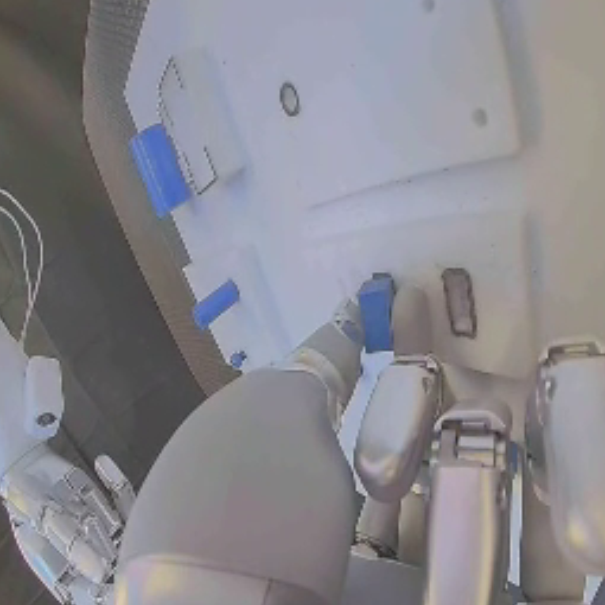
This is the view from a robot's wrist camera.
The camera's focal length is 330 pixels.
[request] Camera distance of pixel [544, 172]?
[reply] The camera is 3.0 in from pixel [544, 172].
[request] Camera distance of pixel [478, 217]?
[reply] The camera is 3.7 in from pixel [478, 217].
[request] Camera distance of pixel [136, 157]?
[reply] The camera is 9.6 in from pixel [136, 157].
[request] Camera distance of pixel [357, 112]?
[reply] The camera is 4.4 in from pixel [357, 112].
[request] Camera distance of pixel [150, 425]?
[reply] The camera is 41.6 in from pixel [150, 425].
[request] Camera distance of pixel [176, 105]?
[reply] The camera is 7.3 in from pixel [176, 105].
